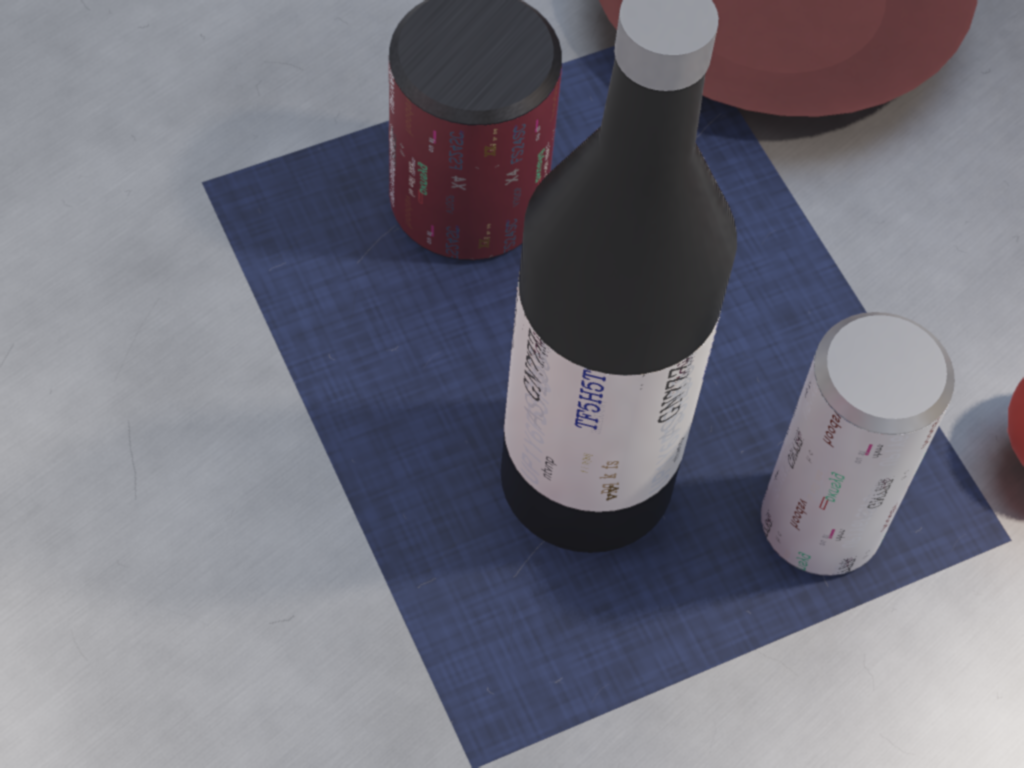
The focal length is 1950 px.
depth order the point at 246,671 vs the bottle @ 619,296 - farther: The point at 246,671.
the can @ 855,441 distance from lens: 730 mm.
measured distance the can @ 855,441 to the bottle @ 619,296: 123 mm.
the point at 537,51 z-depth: 828 mm.
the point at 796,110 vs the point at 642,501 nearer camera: The point at 642,501.
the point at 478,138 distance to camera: 820 mm.
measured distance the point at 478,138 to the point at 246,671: 241 mm.
